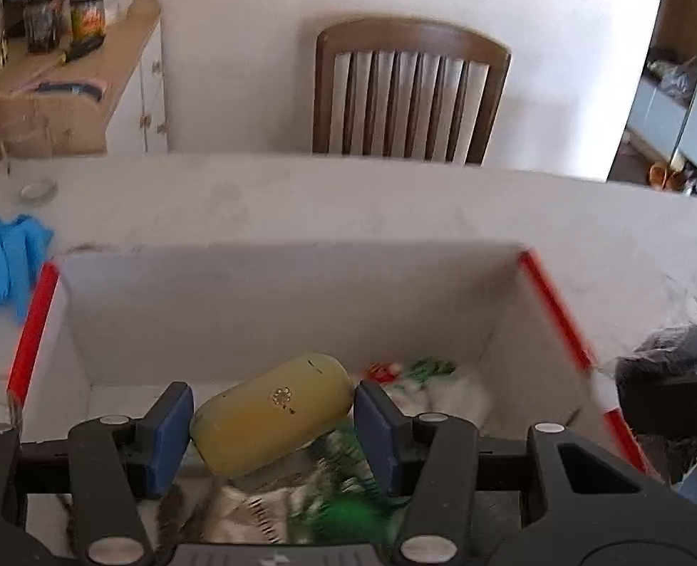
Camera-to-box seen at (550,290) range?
It's roughly 29.5 cm from the lens.
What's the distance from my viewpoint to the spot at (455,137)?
About 126.8 cm.
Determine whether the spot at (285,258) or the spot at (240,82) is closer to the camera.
I'd say the spot at (285,258).
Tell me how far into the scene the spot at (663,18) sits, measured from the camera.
Looks like 260.1 cm.
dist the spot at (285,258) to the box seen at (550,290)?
approx 15.4 cm
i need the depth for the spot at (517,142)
The depth is 140.4 cm.
